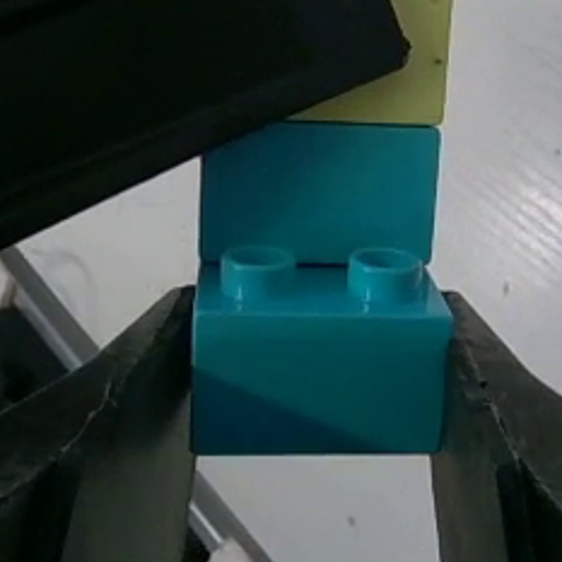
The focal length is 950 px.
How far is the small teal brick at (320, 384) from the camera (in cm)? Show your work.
Actual span ≈ 2.5 cm
Edges: (319, 451), (322, 266)
Apparent span = √((322 − 319)² + (451 − 266)²) = 185 px
Depth = focal length × actual span / apparent span = 950 × 2.5 / 185 = 12.8 cm
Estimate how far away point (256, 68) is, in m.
0.11
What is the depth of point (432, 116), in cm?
13.0
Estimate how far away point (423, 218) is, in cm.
13.4
